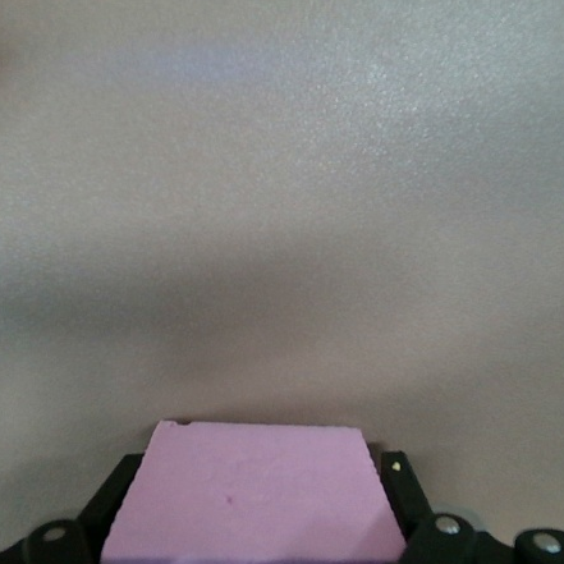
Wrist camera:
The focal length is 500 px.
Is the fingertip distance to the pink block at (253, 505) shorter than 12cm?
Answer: Yes.
